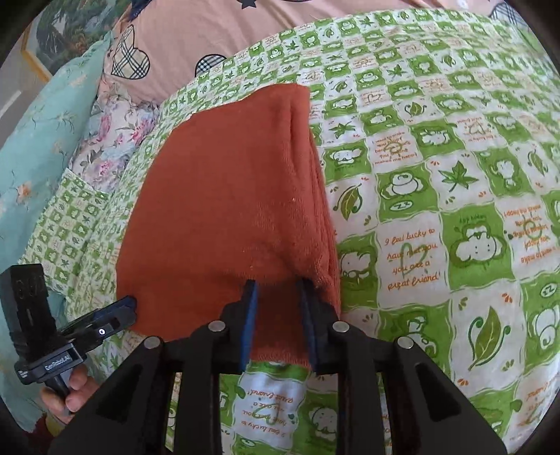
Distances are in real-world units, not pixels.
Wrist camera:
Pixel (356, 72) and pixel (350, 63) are 3.1 centimetres apart.
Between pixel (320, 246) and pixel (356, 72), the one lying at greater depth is pixel (356, 72).
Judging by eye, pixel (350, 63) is 23.1 centimetres from the camera.
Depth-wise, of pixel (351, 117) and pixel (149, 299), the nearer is pixel (149, 299).
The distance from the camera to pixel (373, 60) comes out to 21.0 centimetres.
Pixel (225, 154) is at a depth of 18.1 centimetres.
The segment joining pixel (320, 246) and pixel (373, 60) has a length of 29.0 centimetres.
